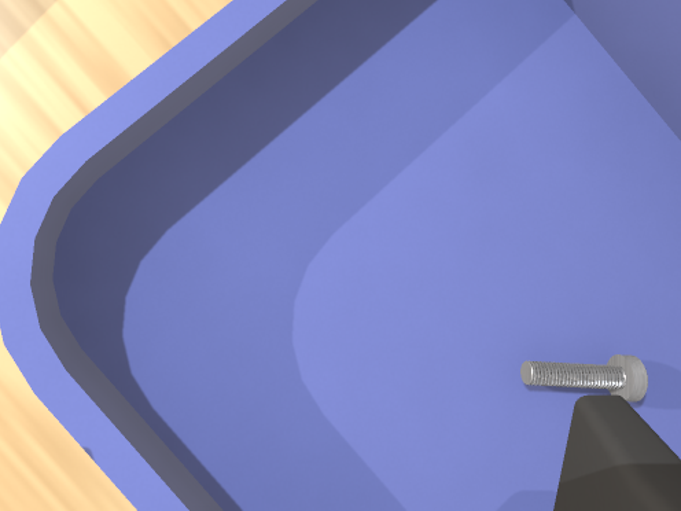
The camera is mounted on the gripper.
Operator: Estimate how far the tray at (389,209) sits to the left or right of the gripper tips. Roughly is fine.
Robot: 3 cm to the right
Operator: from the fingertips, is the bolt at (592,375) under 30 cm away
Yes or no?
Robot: Yes
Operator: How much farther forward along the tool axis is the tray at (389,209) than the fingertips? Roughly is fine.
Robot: Approx. 8 cm
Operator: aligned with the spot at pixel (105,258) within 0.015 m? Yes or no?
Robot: No
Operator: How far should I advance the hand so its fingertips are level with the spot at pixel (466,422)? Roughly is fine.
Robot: Approx. 6 cm
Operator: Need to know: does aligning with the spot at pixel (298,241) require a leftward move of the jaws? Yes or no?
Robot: No
